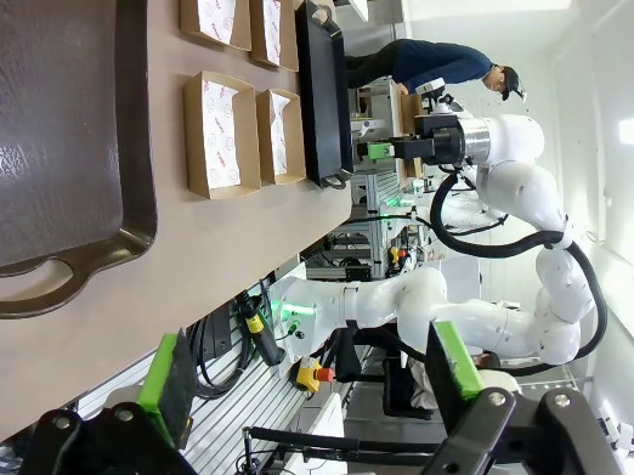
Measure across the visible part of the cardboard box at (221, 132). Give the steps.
Real size ≈ 15.7 cm
Endpoints: (218, 74), (225, 197)
Size in pixels = √((225 − 218)² + (197 − 74)²) = 123 px
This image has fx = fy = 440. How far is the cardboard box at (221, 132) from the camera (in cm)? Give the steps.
Distance from the camera = focal length × real size / size in pixels = 440 × 15.7 / 123 = 56.2 cm
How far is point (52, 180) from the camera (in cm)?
29.7
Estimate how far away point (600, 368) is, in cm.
321.9
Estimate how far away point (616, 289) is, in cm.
304.9
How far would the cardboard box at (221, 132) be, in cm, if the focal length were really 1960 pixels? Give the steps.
Distance from the camera = focal length × real size / size in pixels = 1960 × 15.7 / 123 = 250.2 cm
